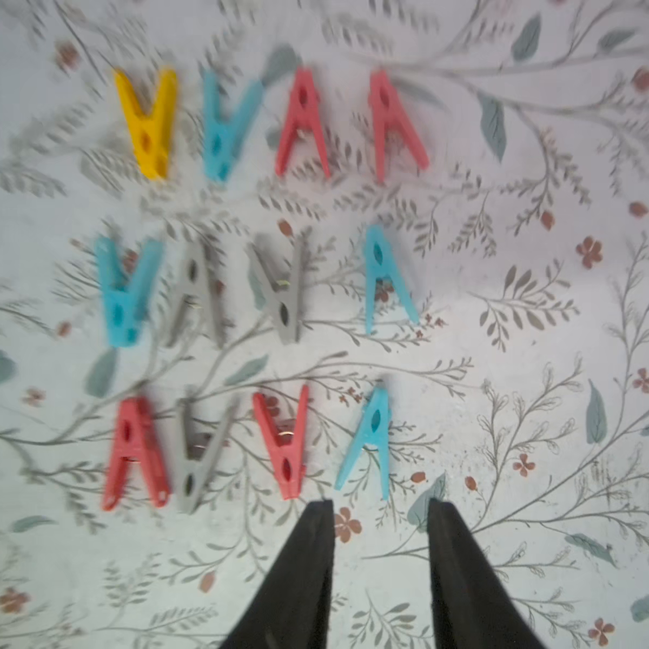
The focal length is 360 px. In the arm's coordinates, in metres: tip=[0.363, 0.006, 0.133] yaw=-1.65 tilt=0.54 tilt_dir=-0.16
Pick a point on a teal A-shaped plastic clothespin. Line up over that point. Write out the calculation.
Teal A-shaped plastic clothespin: at (374, 429)
Spot straight below the gripper: (371, 431)
Error right in the image: about 0.002 m
Error up in the image: about 0.001 m
Image right, in the arm's axes = (cos(yaw), sin(yaw)) = (cos(-1.65), sin(-1.65)) = (-0.079, -0.997)
Image up, in the arm's axes = (-sin(yaw), cos(yaw)) = (0.997, -0.079)
Move = error right * image right + error up * image up = 0.002 * (-0.079, -0.997) + 0.001 * (0.997, -0.079) = (0.001, -0.002) m
Target = tip + move = (0.363, 0.006) + (0.001, -0.002) = (0.364, 0.004) m
Length of the move = sqrt(0.001^2 + (-0.002)^2) = 0.002 m
Already lined up (within 0.02 m)? 0.002 < 0.02, so yes
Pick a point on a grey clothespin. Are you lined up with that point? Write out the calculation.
Grey clothespin: at (280, 291)
Spot straight below the gripper: (371, 431)
Error right in the image: about -0.050 m
Error up in the image: about 0.071 m
Image right, in the arm's axes = (cos(yaw), sin(yaw)) = (cos(-1.65), sin(-1.65)) = (-0.079, -0.997)
Image up, in the arm's axes = (-sin(yaw), cos(yaw)) = (0.997, -0.079)
Move = error right * image right + error up * image up = -0.050 * (-0.079, -0.997) + 0.071 * (0.997, -0.079) = (0.075, 0.044) m
Target = tip + move = (0.363, 0.006) + (0.075, 0.044) = (0.438, 0.050) m
Length of the move = sqrt(0.075^2 + 0.044^2) = 0.087 m
Lined up (within 0.02 m)? 0.087 >= 0.02, so no
